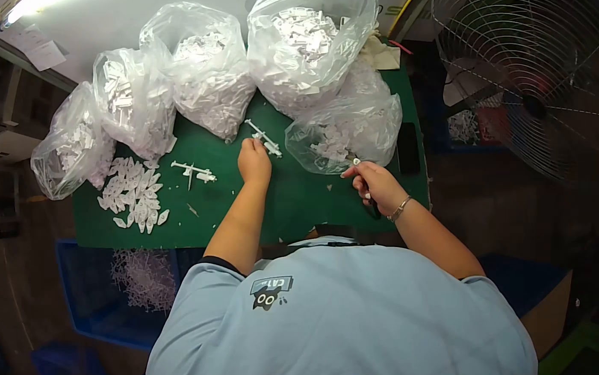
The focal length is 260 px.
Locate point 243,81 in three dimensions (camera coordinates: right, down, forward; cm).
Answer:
(-14.0, -27.1, 62.6)

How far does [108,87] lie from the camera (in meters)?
0.517

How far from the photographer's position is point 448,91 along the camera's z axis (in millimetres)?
1265

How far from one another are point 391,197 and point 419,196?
1.095ft

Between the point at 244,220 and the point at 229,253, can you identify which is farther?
the point at 244,220

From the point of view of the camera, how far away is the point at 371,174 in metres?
0.465

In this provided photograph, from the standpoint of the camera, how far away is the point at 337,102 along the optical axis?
58.1 centimetres

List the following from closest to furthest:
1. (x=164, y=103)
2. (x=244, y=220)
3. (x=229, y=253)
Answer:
(x=229, y=253) < (x=244, y=220) < (x=164, y=103)

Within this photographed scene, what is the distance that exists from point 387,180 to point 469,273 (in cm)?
23.0

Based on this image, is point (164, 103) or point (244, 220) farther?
point (164, 103)

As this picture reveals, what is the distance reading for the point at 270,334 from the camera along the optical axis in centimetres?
22.4

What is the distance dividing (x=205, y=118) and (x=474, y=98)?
0.946m

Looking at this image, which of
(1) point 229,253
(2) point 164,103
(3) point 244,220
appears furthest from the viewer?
(2) point 164,103

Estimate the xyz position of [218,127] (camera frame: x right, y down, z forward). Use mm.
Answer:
(-212, -160, 661)

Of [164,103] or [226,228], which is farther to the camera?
[164,103]

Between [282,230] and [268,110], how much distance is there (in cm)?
33.5

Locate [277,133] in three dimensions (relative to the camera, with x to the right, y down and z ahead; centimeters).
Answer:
(-5.9, -14.4, 69.1)

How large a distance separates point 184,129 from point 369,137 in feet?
1.711

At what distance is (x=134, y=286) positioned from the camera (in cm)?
132.9

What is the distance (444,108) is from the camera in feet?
4.192

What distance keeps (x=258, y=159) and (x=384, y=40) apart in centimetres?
59.2

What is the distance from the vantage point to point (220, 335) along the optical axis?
23.3 centimetres

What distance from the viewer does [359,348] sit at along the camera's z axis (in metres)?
0.205
